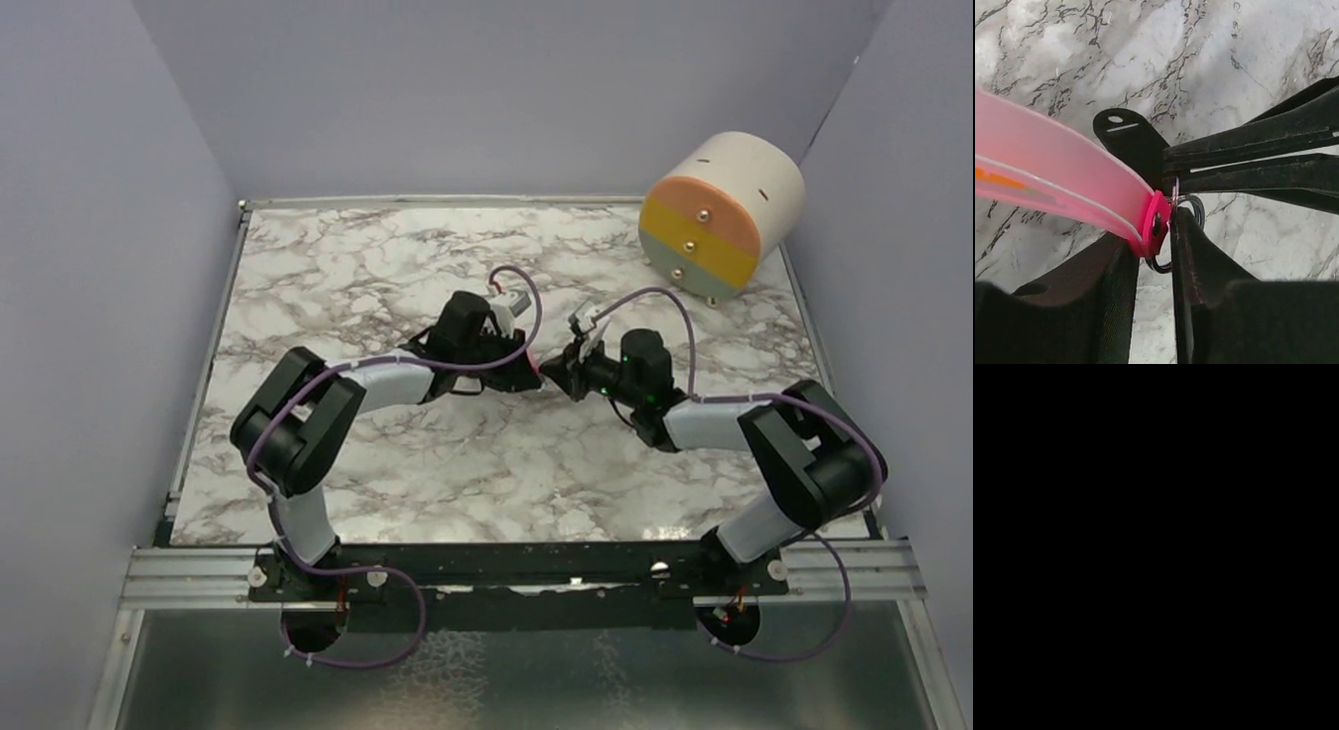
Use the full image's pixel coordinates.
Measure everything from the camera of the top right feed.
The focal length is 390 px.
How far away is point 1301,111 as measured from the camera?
0.331 ft

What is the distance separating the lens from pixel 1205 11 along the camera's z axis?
223mm

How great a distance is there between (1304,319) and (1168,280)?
0.616ft

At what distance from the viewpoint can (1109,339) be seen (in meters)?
0.073

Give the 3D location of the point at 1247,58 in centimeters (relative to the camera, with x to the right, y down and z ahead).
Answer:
(5.7, -7.8, 24.2)

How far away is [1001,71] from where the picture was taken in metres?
0.165

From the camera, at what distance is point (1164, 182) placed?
0.408ft

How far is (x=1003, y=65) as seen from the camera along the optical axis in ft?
0.541

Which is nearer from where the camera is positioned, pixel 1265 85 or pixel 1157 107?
pixel 1157 107

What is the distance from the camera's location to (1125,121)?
0.506 ft

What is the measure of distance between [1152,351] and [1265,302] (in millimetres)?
196

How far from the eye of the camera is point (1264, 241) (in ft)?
0.837

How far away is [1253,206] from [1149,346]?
0.347ft

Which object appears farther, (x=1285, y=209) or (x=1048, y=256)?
(x=1285, y=209)

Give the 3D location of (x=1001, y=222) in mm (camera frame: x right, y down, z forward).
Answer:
(-66, 17, 167)

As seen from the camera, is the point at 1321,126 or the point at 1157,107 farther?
the point at 1157,107

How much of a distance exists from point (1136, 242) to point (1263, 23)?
0.200 metres
